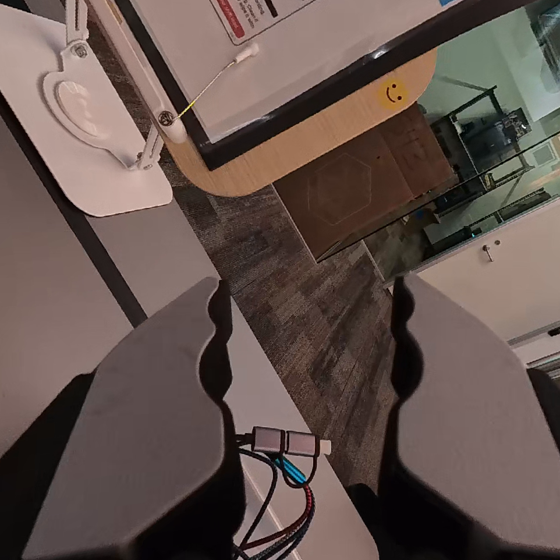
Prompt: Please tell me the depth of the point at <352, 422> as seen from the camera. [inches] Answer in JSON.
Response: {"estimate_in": 93.1}

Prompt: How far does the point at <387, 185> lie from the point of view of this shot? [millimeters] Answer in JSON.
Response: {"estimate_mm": 2669}

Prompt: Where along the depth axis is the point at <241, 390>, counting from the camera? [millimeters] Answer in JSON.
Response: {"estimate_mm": 539}

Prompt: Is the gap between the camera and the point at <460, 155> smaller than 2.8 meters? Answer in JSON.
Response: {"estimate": false}

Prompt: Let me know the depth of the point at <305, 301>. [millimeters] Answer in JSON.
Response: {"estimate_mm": 2578}

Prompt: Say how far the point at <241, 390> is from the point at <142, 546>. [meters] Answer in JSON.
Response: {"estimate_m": 0.486}

